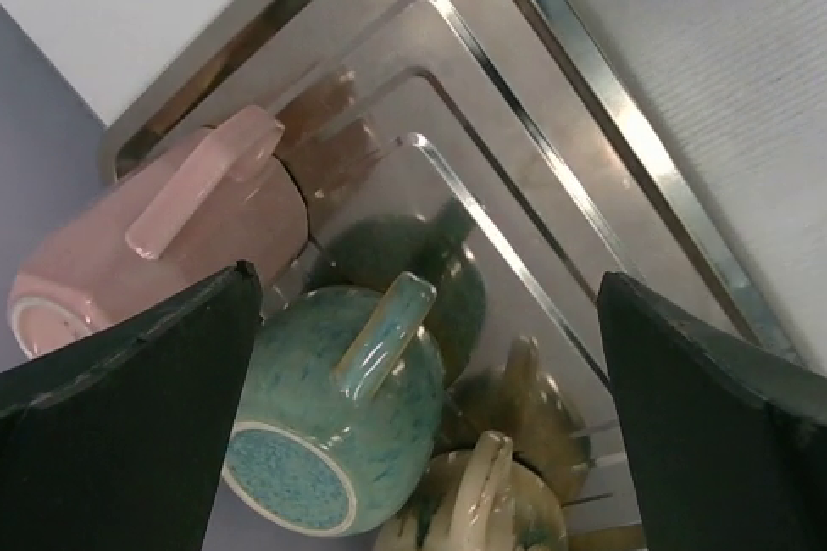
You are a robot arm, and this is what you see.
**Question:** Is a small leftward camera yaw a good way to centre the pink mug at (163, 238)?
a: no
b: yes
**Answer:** b: yes

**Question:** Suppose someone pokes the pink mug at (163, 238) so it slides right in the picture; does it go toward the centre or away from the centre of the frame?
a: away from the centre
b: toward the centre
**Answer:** b: toward the centre

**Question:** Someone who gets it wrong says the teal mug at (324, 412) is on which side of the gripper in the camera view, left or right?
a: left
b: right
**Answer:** b: right

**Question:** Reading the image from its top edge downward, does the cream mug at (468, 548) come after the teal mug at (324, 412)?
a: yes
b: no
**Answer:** a: yes

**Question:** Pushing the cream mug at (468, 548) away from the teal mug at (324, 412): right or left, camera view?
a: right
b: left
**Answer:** a: right

